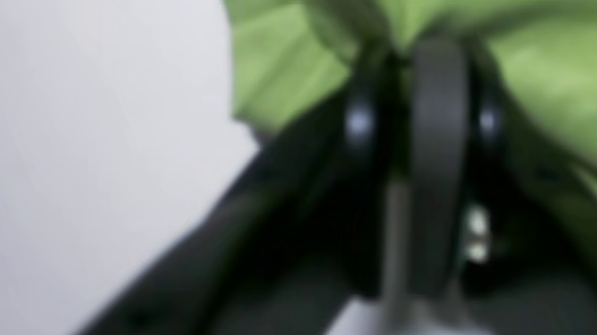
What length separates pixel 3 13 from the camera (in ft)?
0.558

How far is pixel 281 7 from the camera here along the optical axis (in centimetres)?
12.3

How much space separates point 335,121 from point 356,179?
1.1 cm

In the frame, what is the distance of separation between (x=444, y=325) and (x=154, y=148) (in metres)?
0.077

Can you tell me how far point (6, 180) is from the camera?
0.579 feet

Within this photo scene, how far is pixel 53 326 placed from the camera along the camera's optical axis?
17.4 cm

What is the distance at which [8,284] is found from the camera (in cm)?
18.0

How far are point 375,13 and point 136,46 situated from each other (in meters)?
0.063

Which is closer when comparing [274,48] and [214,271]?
[214,271]

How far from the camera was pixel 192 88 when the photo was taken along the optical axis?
0.143 meters

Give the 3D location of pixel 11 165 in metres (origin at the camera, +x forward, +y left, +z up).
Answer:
(0.175, 0.072, 0.001)

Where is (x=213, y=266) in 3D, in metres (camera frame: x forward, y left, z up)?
(0.072, 0.009, -0.011)

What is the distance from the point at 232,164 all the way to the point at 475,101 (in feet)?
0.206

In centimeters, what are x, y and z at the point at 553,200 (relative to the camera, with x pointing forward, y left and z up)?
(7.7, -3.3, -0.4)

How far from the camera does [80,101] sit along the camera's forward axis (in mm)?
160

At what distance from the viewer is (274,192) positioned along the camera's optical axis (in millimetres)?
84

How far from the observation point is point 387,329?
0.414ft
